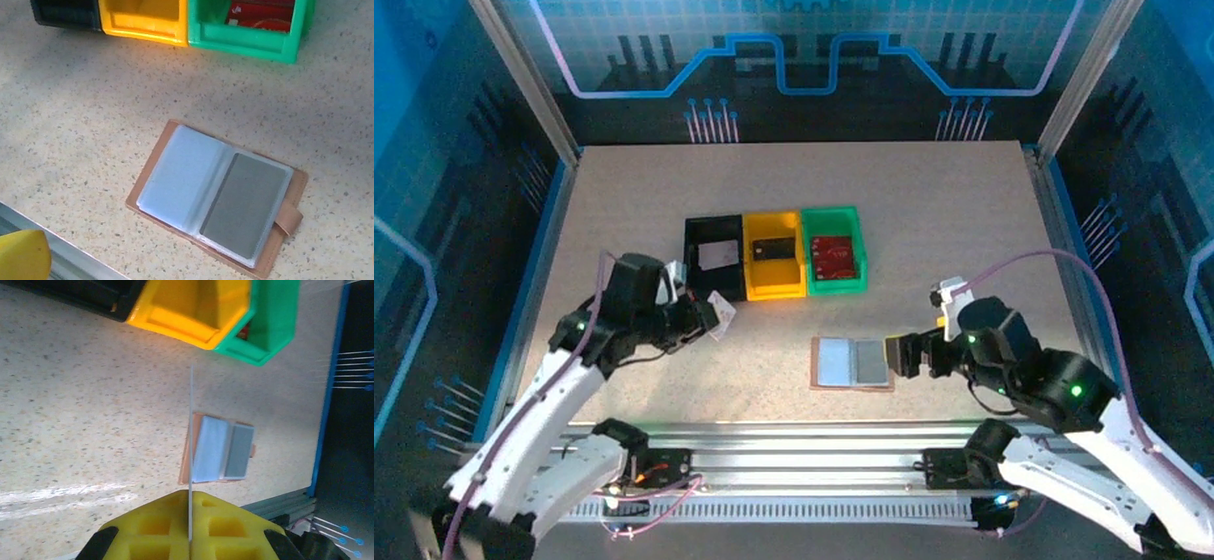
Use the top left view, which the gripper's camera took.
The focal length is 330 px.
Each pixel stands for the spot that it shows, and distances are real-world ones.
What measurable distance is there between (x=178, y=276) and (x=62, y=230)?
14.3 centimetres

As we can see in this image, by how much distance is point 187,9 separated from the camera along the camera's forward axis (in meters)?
0.342

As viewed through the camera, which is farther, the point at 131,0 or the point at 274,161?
the point at 131,0

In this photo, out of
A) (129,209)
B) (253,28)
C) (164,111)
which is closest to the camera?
(253,28)

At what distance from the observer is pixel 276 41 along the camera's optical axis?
12.46 inches

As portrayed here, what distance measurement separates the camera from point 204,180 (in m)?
0.324

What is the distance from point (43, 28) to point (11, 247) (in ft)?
1.604

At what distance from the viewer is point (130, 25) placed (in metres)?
0.391

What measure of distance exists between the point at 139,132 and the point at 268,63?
166 millimetres

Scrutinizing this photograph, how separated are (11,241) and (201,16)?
311 mm

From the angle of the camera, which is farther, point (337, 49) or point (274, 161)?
point (337, 49)

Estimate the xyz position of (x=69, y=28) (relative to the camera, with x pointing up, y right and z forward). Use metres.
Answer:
(0.150, -0.158, 0.441)

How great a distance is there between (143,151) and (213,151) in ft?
0.275

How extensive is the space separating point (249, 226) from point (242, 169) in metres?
0.052

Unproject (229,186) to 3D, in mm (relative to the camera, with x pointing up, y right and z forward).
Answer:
(-44, 41, 312)

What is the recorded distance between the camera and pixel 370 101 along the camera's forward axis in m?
0.309

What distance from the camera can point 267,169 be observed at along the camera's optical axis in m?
0.305

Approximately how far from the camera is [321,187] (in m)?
0.298

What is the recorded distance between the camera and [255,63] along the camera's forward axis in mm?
363

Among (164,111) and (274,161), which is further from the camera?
(164,111)

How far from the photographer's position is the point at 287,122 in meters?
0.329

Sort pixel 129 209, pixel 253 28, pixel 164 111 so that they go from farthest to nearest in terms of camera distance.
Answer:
pixel 164 111, pixel 129 209, pixel 253 28

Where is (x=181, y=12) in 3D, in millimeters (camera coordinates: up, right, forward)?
(137, -5, 346)
